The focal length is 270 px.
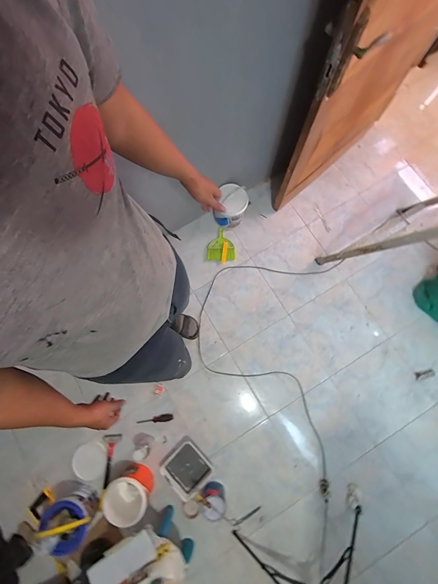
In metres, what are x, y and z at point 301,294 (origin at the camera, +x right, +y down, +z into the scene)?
(0.472, 0.014, 1.552)

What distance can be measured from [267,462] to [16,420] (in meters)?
1.275

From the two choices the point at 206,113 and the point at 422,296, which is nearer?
the point at 206,113

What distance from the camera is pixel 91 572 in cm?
113.3

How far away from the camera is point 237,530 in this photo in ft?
4.376

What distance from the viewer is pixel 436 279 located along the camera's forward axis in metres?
1.453

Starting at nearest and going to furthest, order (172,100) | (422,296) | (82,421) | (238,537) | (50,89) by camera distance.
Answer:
1. (50,89)
2. (82,421)
3. (172,100)
4. (238,537)
5. (422,296)

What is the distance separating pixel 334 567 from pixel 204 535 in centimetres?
61.6

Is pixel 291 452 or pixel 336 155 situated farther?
pixel 336 155

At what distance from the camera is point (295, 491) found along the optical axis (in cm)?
133.2

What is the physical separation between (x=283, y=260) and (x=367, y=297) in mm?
513

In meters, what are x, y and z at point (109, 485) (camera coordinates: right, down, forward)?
(-0.541, 0.962, 1.353)

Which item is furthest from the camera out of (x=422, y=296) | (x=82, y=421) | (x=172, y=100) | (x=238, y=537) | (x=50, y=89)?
(x=422, y=296)

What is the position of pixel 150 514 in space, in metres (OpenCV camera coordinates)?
(-0.337, 1.097, 1.345)

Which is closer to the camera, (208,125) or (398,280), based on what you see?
(208,125)

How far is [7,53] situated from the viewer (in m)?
0.171

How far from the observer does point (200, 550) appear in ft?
4.534

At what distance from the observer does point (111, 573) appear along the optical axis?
43.94 inches

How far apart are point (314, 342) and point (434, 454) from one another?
80.6 centimetres

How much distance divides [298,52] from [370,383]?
1524mm

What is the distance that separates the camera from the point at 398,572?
4.240ft

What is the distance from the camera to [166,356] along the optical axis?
751 mm

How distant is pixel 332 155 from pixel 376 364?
1.180 meters
